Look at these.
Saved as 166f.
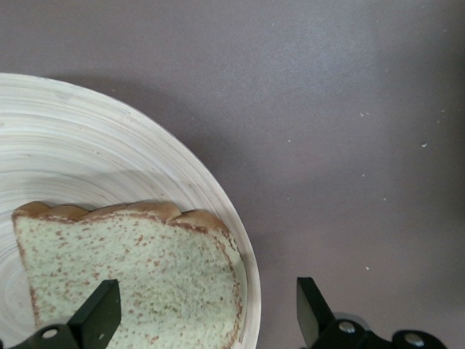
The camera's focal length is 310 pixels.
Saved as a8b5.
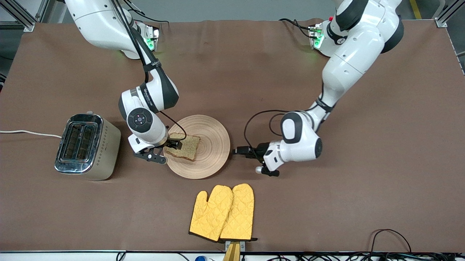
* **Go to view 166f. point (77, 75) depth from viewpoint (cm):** 19.1
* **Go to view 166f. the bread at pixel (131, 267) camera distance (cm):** 19.4
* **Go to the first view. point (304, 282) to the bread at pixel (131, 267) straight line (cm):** 11.0
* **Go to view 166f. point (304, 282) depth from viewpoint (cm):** 14.0
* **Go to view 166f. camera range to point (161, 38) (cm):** 19.4
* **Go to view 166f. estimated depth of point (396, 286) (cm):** 24.8
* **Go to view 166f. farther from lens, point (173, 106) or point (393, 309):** point (393, 309)
